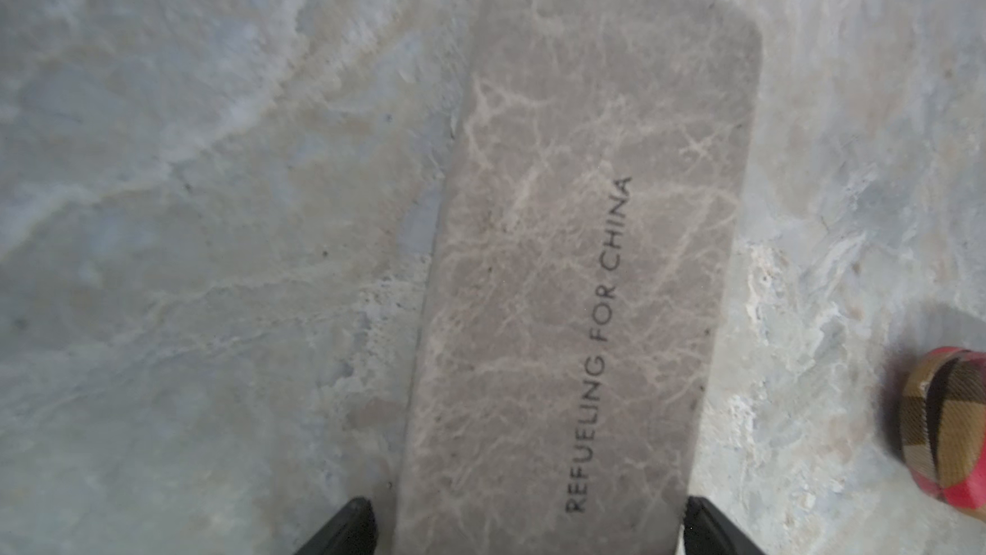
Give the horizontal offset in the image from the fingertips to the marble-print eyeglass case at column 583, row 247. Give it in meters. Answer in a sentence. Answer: Centering the tool tip on the marble-print eyeglass case at column 583, row 247 calls for a sideways translation of 0.011 m right.
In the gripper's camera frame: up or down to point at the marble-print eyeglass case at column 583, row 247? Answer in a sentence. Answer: To point straight at the marble-print eyeglass case at column 583, row 247, the robot's hand shifts in its camera picture up.
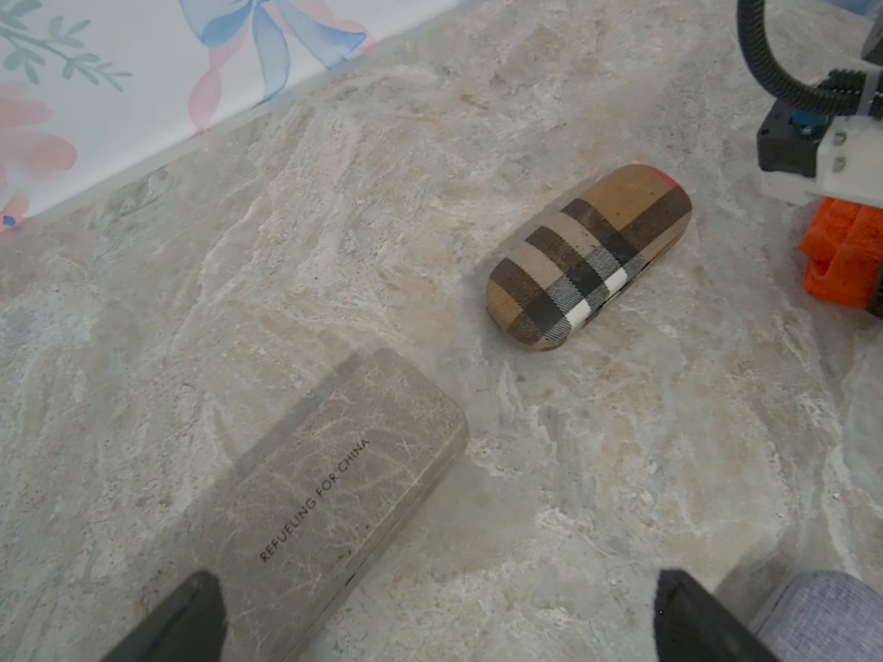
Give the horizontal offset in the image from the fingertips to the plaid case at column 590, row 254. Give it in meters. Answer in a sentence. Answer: Centering the tool tip on the plaid case at column 590, row 254 calls for a sideways translation of 0.090 m right.
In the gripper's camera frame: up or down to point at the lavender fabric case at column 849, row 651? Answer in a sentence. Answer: To point straight at the lavender fabric case at column 849, row 651, the robot's hand shifts in its camera picture down.
